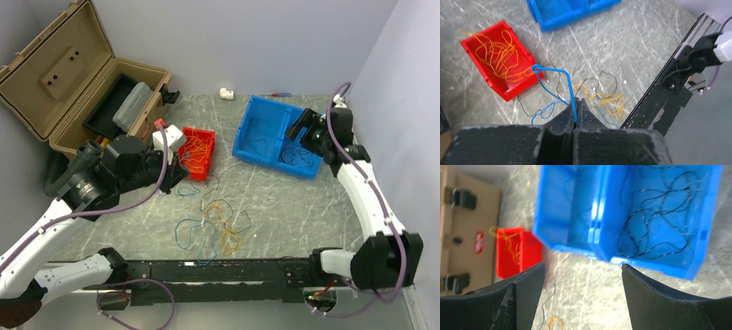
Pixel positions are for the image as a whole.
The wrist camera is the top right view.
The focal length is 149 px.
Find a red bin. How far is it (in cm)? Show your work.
Position in the image: (491, 82)
Opposite edges: (483, 30), (524, 90)
Size in the image = √((524 - 483)² + (90 - 30)²) = 73 px
True size ≈ 18.4 cm
Depth = focal length × true size / size in the image = 149 × 18.4 / 73 = 37.6 cm
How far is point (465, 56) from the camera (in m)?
0.431
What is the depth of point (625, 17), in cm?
54.8
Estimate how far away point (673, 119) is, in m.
0.469
